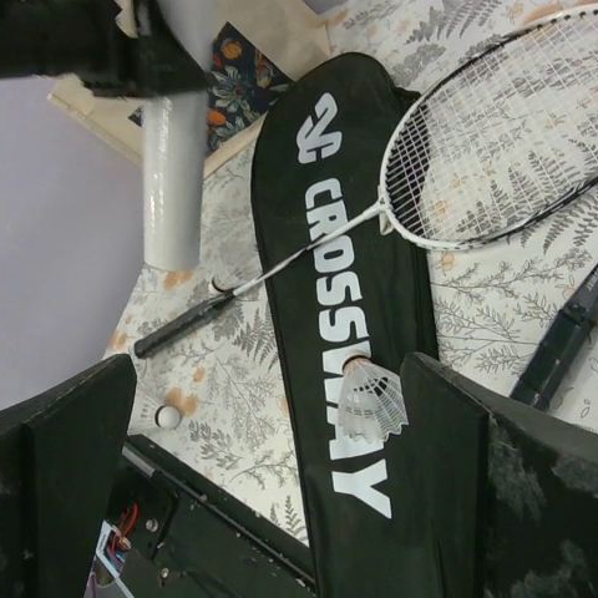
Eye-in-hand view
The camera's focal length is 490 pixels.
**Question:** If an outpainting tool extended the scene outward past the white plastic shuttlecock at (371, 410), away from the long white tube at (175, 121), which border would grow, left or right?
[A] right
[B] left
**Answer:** A

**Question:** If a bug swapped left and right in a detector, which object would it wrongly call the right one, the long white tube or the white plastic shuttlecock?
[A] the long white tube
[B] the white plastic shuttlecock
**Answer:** A

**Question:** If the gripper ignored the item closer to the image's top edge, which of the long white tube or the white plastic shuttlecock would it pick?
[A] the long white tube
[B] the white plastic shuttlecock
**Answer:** B

